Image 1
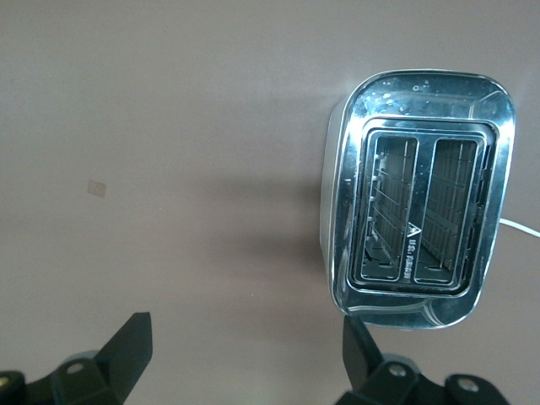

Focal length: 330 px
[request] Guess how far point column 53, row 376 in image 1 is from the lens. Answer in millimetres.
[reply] 102 mm
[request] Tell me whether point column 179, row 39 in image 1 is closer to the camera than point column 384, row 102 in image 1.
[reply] nope
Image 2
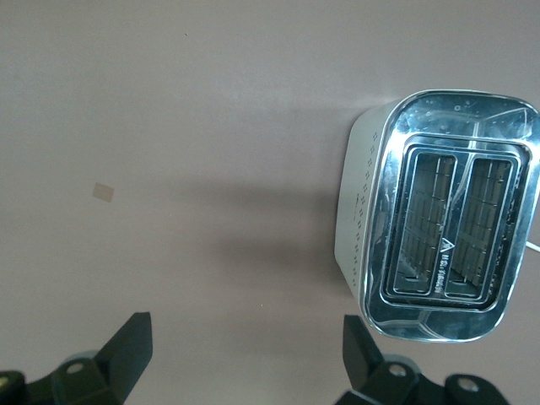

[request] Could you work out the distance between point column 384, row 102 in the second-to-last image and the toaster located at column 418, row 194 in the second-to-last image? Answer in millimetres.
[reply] 90 mm
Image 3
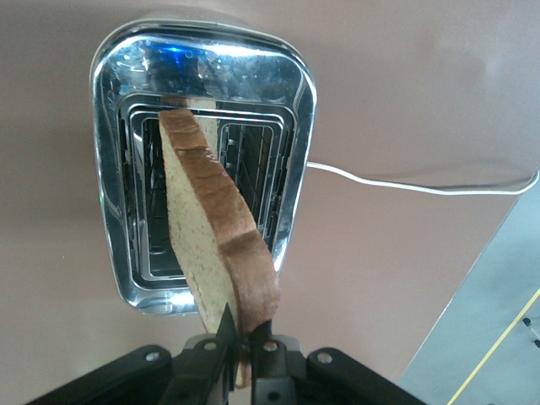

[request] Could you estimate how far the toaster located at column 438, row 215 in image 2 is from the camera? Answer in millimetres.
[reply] 317 mm
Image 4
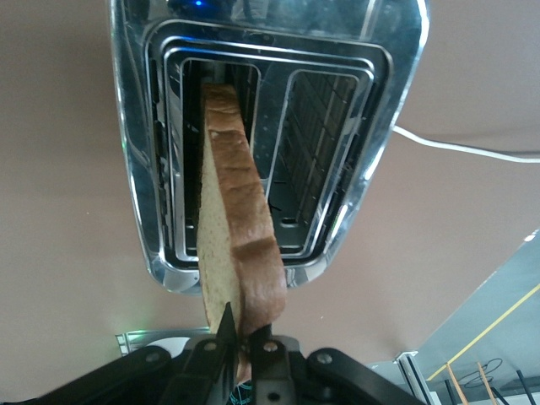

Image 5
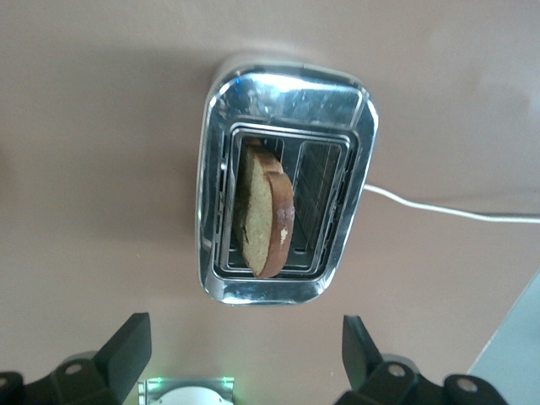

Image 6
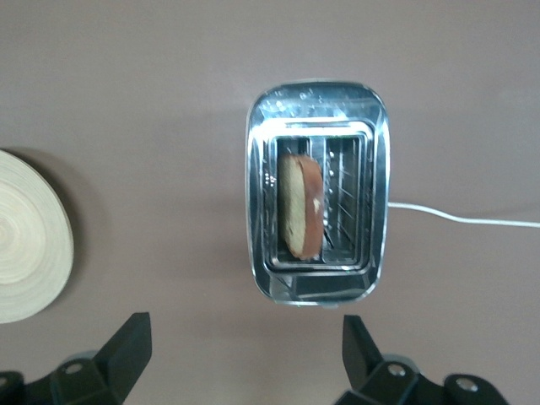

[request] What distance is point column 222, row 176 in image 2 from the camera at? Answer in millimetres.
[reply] 487 mm
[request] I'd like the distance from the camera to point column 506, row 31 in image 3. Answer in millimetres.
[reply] 439 mm
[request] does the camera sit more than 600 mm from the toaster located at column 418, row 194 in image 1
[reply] nope
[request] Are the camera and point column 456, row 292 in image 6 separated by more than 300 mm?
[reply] yep
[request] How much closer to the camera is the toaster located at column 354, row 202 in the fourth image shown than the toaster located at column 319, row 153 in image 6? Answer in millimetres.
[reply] 119 mm
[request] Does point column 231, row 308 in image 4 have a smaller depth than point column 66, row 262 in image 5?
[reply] yep
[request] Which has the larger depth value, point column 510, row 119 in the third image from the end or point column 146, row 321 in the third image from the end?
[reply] point column 146, row 321 in the third image from the end
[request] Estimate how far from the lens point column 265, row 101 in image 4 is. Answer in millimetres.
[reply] 168 mm
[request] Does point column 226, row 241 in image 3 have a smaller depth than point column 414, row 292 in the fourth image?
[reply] yep
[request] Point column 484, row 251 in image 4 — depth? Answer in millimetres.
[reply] 636 mm
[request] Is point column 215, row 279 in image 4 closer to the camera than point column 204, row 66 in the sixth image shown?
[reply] yep
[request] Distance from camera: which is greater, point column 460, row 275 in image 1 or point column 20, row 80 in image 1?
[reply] point column 20, row 80 in image 1
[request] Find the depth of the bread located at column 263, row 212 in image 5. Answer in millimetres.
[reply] 273 mm
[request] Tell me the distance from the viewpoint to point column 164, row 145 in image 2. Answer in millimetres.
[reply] 479 mm
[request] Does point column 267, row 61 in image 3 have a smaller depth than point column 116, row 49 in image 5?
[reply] yep
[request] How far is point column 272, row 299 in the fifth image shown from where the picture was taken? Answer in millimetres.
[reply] 360 mm
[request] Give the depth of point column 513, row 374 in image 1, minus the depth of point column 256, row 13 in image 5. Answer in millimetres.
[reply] 136 mm
